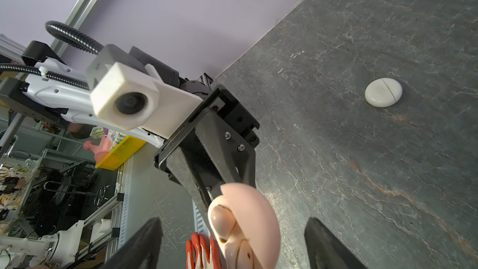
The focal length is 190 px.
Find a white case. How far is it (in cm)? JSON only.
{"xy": [383, 91], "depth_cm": 31.1}
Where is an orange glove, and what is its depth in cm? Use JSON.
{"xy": [199, 261], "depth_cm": 39.1}
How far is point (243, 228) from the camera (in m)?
0.092
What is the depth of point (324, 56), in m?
0.431
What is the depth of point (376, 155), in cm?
30.2
